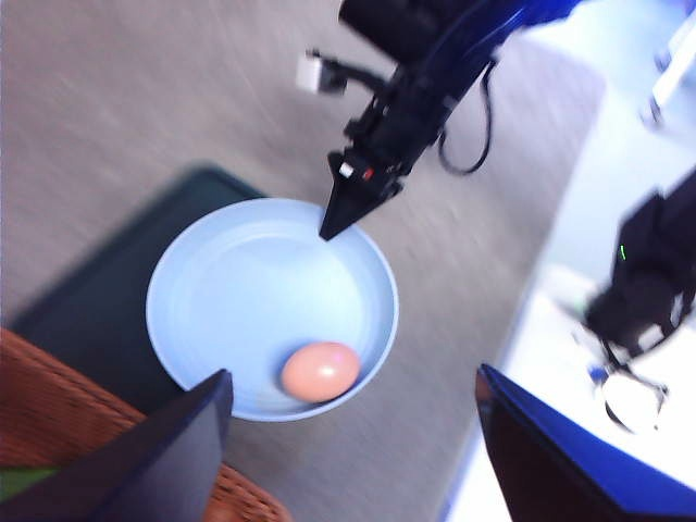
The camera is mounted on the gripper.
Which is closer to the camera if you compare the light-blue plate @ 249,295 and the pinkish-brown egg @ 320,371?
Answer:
The pinkish-brown egg.
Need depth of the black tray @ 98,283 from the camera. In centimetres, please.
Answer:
46.1cm.
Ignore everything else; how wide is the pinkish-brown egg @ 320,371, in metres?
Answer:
0.062m.
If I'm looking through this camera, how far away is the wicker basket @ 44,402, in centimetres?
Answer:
36.5cm.
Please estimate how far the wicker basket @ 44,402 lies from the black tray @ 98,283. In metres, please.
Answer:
0.127m.
